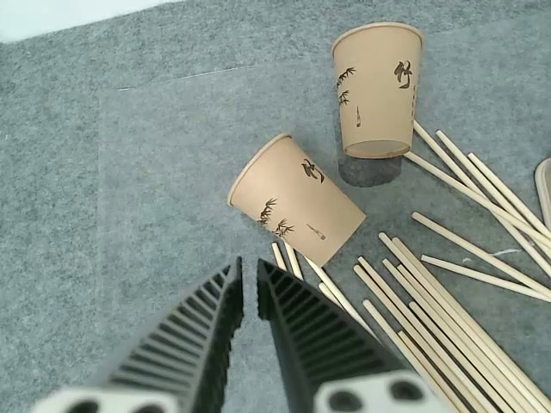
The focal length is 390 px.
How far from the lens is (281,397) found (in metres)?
0.301

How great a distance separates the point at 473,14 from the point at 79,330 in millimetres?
456

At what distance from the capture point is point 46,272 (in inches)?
13.79

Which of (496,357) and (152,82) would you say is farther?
(152,82)

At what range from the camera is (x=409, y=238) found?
32.1 centimetres

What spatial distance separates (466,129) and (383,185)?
0.286 feet

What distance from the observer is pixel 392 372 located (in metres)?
0.081

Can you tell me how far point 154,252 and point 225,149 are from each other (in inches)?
4.46

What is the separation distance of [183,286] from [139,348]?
250 mm

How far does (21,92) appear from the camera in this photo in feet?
1.338

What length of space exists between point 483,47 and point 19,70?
0.468m

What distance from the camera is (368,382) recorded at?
0.074 m

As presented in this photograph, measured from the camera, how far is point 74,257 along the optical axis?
1.151 feet

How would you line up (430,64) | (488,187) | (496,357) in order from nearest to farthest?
(496,357)
(488,187)
(430,64)

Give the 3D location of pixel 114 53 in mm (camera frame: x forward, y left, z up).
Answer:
(405, 165, 159)

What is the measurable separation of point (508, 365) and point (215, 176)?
275 mm

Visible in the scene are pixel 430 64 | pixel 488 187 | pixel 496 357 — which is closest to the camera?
pixel 496 357

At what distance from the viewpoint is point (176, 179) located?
0.359 m

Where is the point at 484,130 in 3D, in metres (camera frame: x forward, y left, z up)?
(0.336, -0.181, 0.066)

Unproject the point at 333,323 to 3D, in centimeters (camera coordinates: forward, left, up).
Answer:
(9.7, -1.5, -2.9)

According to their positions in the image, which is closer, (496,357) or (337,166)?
(496,357)

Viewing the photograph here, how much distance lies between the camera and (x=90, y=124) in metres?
0.386
